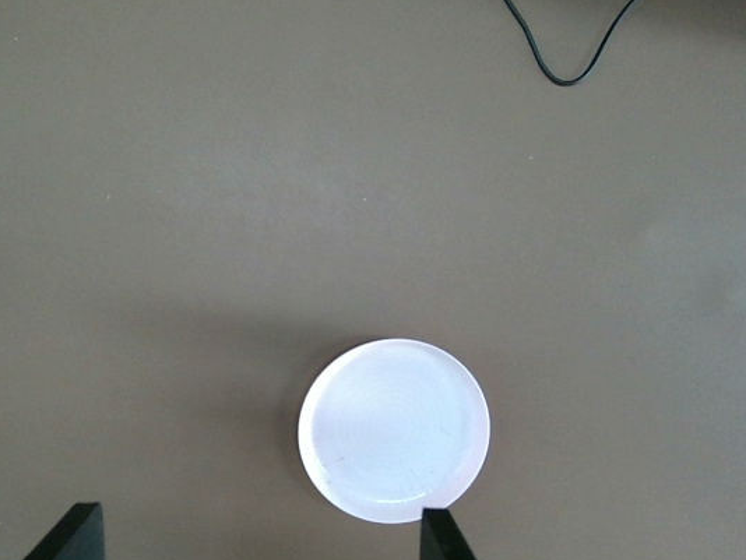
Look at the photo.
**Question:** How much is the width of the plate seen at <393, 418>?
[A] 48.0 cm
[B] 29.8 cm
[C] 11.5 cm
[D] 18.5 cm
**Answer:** D

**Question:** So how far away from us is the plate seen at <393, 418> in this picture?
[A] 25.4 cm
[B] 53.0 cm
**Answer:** B

